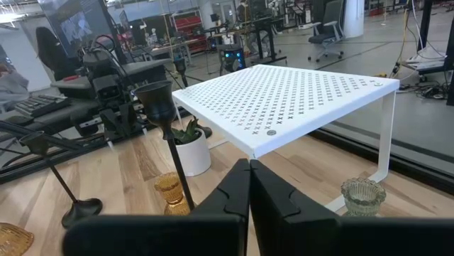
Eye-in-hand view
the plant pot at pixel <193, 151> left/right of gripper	left
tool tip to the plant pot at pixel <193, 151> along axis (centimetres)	30.5
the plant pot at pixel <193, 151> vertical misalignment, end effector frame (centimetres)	14.1 down
